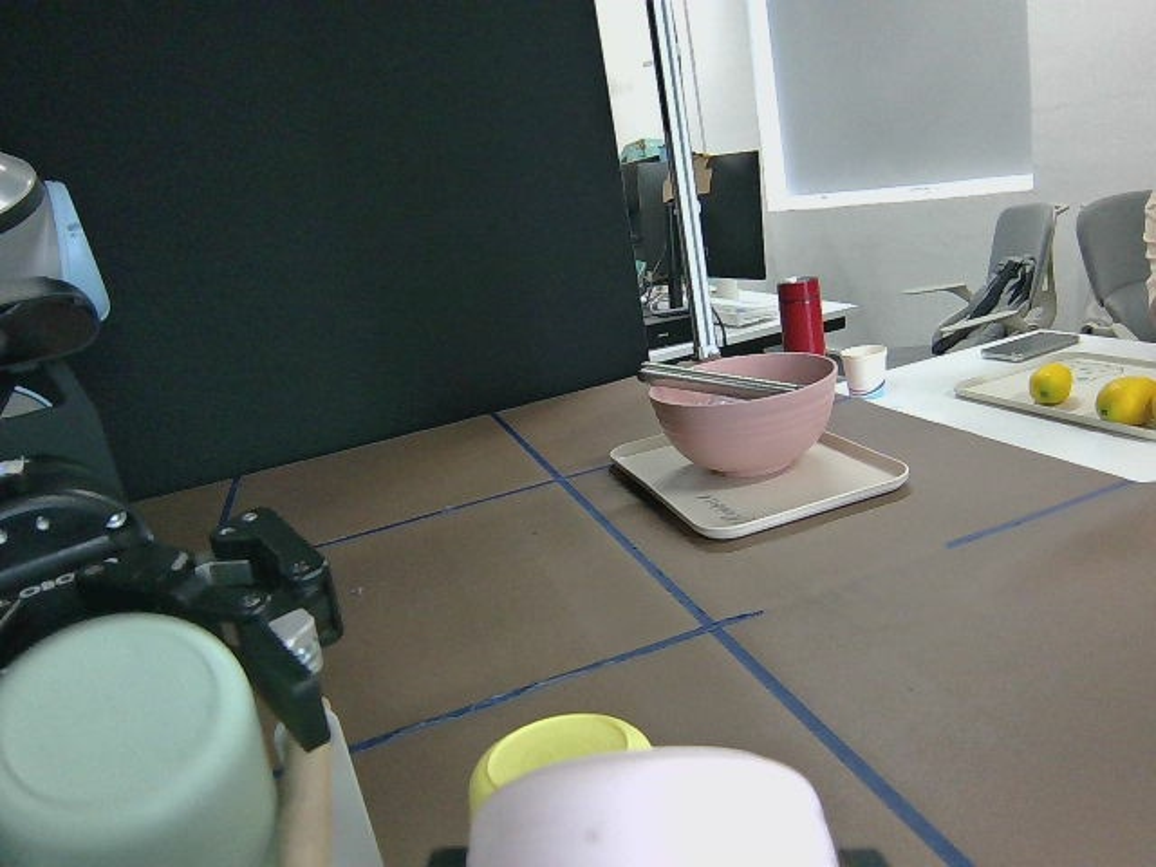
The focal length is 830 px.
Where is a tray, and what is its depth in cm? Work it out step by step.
Location: (837, 474)
Edge pixels: (648, 487), (904, 482)
Apparent size = √((904 - 648)² + (487 - 482)²) = 256 px
Real size ≈ 25.6 cm
Depth = focal length × real size / apparent size = 830 × 25.6 / 256 = 83.0 cm
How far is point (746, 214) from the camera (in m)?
2.12
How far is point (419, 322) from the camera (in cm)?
131.2
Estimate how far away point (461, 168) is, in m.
1.29
